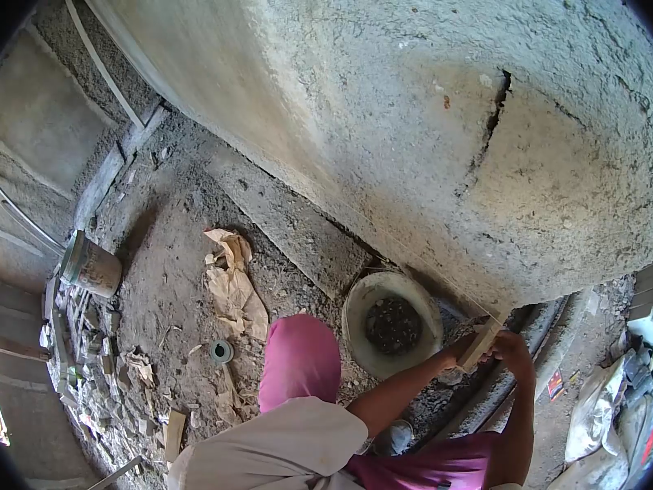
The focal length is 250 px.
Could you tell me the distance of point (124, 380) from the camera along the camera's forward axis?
0.86 m

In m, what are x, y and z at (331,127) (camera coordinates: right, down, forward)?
(0.006, -0.179, 0.354)

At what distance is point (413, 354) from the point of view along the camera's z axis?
0.63 metres

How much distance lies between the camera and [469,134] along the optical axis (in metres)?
0.18

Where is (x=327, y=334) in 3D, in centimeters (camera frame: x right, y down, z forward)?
(0.1, 14.1, 37.7)

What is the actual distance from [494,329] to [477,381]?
0.32 metres

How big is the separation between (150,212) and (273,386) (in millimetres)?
1434

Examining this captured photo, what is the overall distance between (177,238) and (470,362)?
124.9cm

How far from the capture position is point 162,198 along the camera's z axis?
4.221 feet

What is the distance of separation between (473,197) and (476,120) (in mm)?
102

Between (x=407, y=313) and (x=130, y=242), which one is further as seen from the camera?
(x=130, y=242)

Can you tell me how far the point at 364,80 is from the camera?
0.22 meters

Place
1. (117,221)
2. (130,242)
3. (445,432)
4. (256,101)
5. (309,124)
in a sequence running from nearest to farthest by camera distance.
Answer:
(309,124), (256,101), (445,432), (130,242), (117,221)

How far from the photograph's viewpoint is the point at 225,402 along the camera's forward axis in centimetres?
74.2

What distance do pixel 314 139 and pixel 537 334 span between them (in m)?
0.77

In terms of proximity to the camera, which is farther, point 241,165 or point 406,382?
point 241,165

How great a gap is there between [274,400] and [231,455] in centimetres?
24.7

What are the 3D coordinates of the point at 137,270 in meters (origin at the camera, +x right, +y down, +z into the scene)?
(-1.075, 0.138, 1.122)

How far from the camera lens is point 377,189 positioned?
0.42 metres

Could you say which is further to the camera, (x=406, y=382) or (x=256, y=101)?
(x=256, y=101)

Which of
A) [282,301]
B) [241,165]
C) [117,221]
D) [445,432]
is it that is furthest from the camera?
[117,221]

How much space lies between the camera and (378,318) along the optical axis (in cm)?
69.2

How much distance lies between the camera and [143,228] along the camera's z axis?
1.23 metres
